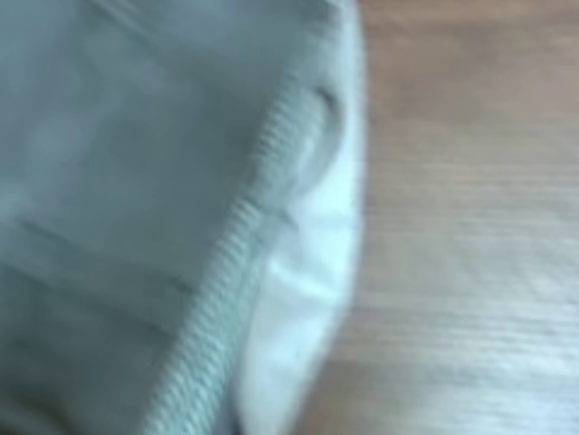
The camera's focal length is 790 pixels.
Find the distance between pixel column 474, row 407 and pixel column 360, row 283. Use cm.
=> Just about 5.5 cm.
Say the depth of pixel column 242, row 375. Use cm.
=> Roughly 26.0 cm from the viewpoint.
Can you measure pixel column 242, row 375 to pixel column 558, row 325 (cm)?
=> Estimated: 10.5 cm.
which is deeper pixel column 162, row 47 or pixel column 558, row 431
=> I think pixel column 558, row 431.
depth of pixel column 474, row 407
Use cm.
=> The depth is 27.1 cm.
